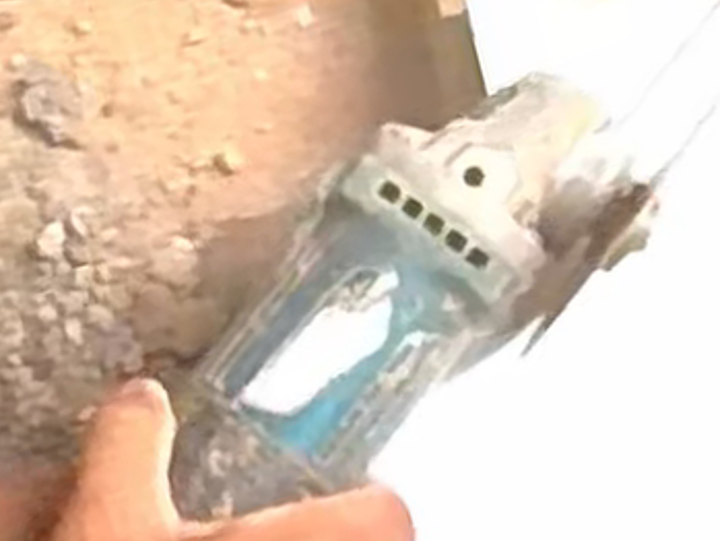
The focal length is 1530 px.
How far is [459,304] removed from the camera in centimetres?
45.3

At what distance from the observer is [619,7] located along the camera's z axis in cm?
57.3

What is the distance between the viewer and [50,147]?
0.64 meters

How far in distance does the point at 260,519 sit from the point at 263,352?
0.05 m

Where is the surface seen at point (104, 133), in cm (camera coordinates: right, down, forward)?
(-10.9, -5.8, 64.1)

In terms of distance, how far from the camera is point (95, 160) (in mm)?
637

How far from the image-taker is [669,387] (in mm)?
535

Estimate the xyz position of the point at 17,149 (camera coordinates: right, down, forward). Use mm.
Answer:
(-144, -50, 634)

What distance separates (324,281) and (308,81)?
0.22 metres

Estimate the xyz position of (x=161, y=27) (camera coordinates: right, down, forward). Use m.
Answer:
(-0.087, -0.106, 0.659)

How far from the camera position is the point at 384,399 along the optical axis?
449mm

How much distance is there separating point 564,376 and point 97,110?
0.24 m

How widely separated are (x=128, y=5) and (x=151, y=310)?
0.475 feet

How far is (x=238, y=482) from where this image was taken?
43.7 cm

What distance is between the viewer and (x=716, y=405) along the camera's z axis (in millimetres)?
534

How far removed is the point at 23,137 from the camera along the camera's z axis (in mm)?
635
